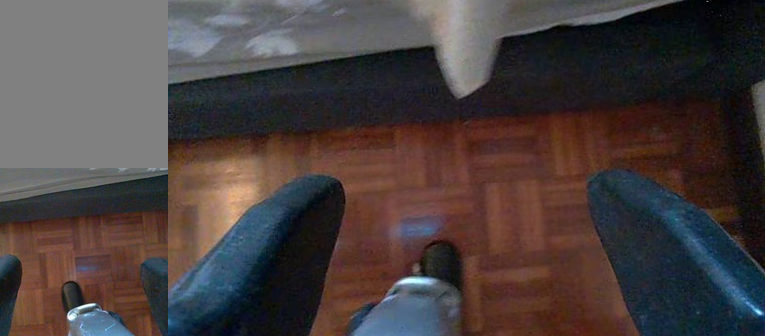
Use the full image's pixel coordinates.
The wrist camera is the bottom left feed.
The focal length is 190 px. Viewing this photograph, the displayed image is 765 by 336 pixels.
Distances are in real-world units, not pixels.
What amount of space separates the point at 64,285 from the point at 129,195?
0.344 m

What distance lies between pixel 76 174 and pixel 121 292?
0.460m

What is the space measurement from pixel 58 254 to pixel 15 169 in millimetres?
379

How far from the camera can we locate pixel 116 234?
673mm

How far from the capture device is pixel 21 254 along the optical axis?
2.101 feet

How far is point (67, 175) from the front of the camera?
1.154 feet

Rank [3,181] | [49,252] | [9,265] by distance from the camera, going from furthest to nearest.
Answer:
[49,252] > [3,181] > [9,265]

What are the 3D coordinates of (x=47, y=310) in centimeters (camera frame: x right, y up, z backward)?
(-13.1, -20.9, -64.8)

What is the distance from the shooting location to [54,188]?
0.392 metres

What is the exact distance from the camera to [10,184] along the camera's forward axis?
1.151 feet

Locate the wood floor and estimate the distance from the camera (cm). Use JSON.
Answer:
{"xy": [103, 251], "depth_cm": 66.8}

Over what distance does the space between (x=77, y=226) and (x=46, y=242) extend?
124 mm

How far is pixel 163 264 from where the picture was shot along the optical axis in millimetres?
93

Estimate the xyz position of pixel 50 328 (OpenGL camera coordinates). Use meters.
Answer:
(-0.118, -0.273, -0.648)

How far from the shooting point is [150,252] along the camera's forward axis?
0.686m

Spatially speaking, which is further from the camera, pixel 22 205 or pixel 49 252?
pixel 49 252

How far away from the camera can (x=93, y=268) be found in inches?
26.18

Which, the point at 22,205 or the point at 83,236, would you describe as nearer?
the point at 22,205
